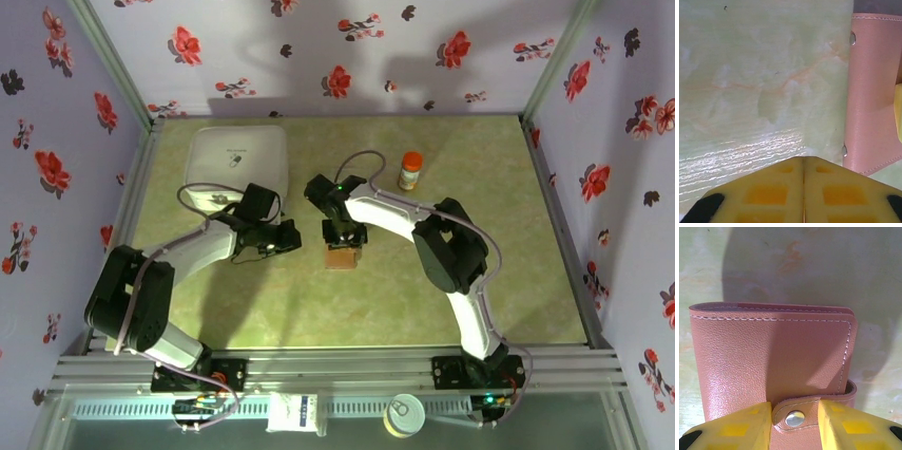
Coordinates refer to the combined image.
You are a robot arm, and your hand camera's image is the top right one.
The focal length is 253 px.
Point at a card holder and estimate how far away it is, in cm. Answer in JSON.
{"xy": [878, 108], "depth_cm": 16.0}
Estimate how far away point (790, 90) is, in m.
0.147
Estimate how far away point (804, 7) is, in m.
0.143
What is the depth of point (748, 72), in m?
0.132
